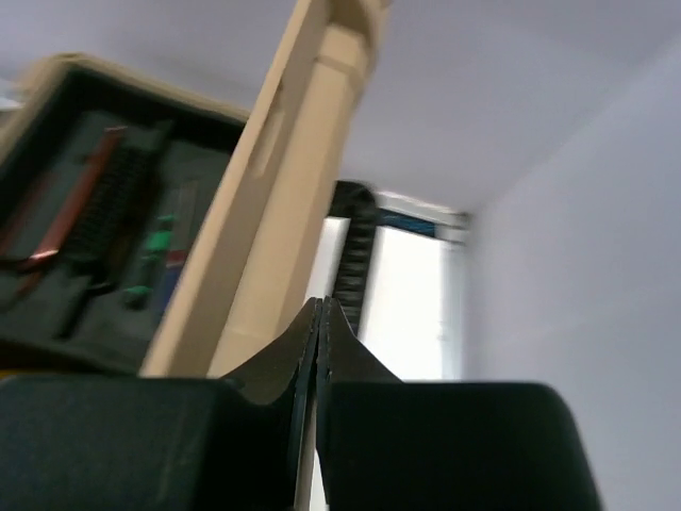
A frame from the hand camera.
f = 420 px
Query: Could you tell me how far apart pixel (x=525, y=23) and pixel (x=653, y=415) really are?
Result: 39.2 cm
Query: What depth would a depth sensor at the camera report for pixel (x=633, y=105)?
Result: 45.2 cm
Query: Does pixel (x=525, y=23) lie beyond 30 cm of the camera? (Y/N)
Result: Y
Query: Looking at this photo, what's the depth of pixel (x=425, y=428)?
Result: 3.1 cm
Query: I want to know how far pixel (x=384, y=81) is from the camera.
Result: 50.1 cm
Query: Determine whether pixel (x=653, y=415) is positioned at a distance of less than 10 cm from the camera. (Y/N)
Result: N
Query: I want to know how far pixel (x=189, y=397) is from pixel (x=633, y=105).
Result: 56.6 cm
